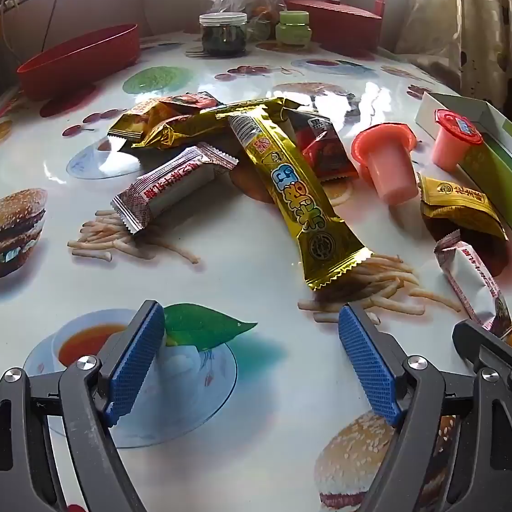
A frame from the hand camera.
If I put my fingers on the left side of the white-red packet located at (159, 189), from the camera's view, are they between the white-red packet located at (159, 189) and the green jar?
no
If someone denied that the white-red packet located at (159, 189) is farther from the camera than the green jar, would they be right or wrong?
right
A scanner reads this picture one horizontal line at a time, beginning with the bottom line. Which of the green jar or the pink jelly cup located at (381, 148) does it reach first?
the pink jelly cup
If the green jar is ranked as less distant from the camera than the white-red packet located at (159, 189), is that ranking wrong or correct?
wrong
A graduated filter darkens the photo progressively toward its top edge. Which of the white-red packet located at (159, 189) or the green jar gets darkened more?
the green jar
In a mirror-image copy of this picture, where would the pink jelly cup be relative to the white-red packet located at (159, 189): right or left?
left
